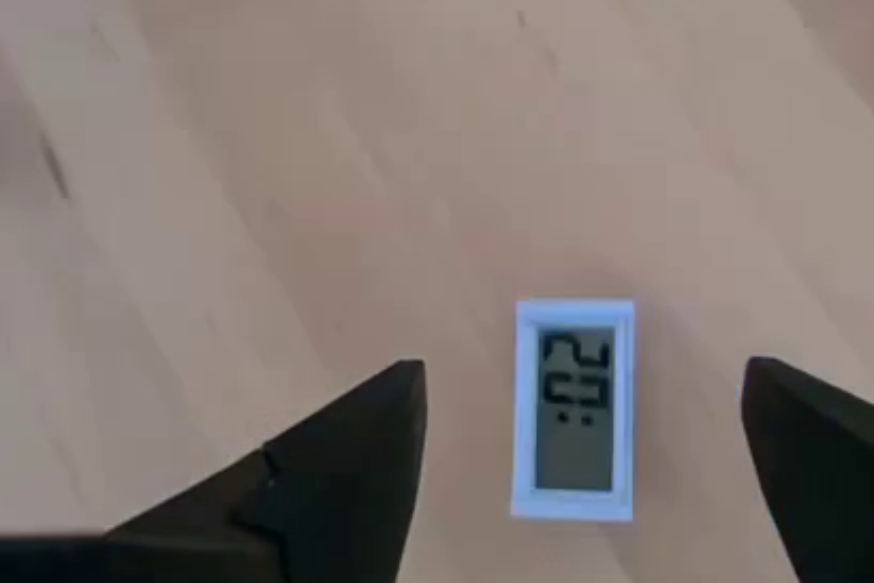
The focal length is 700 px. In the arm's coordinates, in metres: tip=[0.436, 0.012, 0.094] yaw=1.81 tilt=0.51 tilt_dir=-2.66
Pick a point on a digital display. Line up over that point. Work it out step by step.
Digital display: at (575, 411)
Where the gripper would land: (607, 378)
Offset right in the image ~ -0.008 m
Offset up in the image ~ -0.009 m
Image right, in the arm's axes = (cos(yaw), sin(yaw)) = (cos(1.81), sin(1.81)) = (-0.237, 0.972)
Image up, in the arm's axes = (-sin(yaw), cos(yaw)) = (-0.972, -0.237)
Move = offset right * image right + offset up * image up = -0.008 * (-0.237, 0.972) + (-0.009) * (-0.972, -0.237) = (0.011, -0.006) m
Target = tip + move = (0.436, 0.012) + (0.011, -0.006) = (0.447, 0.006) m
Length of the move = sqrt(0.011**2 + (-0.006)**2) = 0.013 m
Lined up before moving (within 0.02 m)? 0.013 < 0.02, so yes
